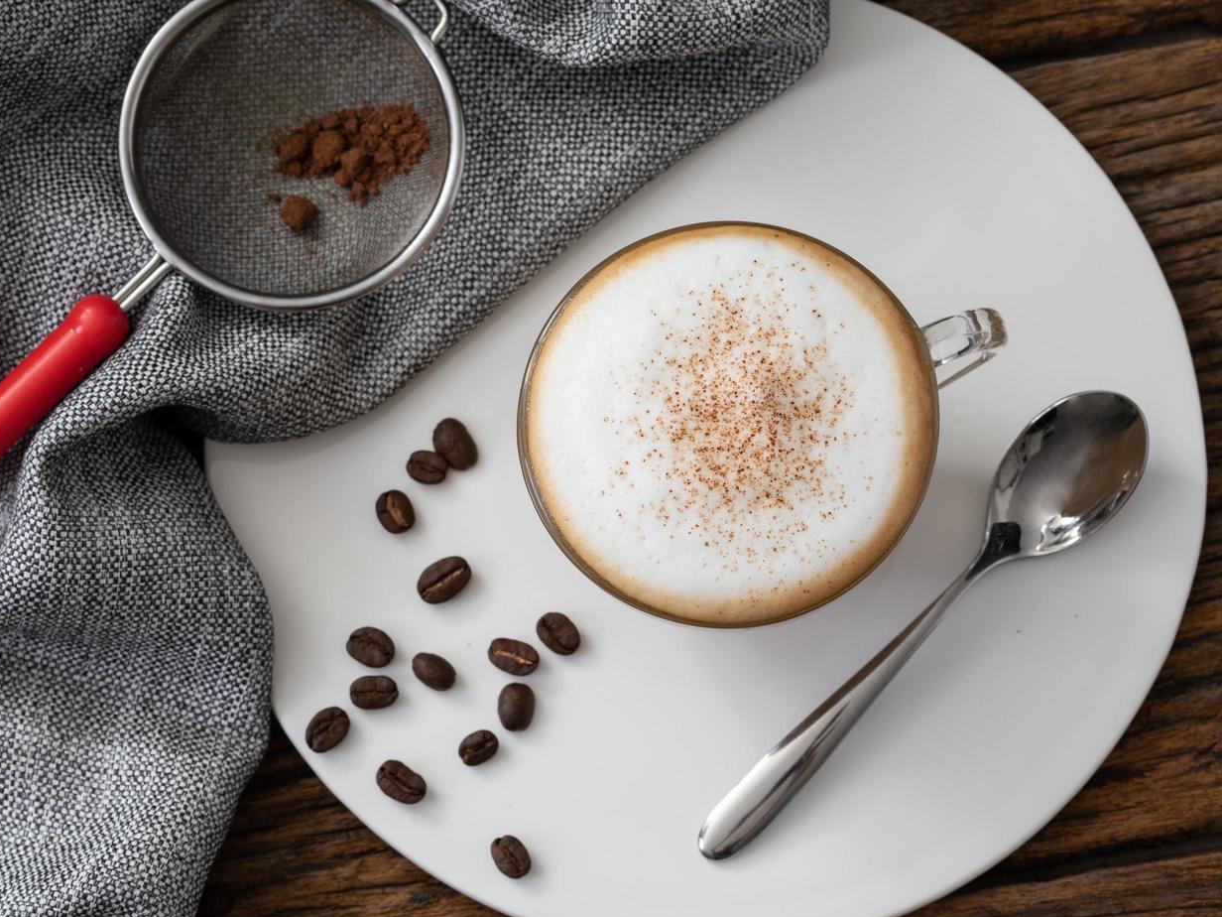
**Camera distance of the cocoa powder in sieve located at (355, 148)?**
Looking through the camera, the cocoa powder in sieve located at (355, 148) is about 38.6 centimeters away.

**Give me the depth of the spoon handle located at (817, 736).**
Looking through the camera, the spoon handle located at (817, 736) is about 37.4 centimeters away.

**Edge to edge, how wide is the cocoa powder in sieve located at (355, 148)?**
The physical width of the cocoa powder in sieve located at (355, 148) comes out to 2.3 centimeters.

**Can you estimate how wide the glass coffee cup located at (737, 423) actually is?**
The physical width of the glass coffee cup located at (737, 423) comes out to 8.7 centimeters.

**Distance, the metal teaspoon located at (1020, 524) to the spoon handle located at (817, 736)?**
The distance separating the metal teaspoon located at (1020, 524) and the spoon handle located at (817, 736) is roughly 6.9 centimeters.

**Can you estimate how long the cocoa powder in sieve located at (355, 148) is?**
The overall length of the cocoa powder in sieve located at (355, 148) works out to 3.7 centimeters.

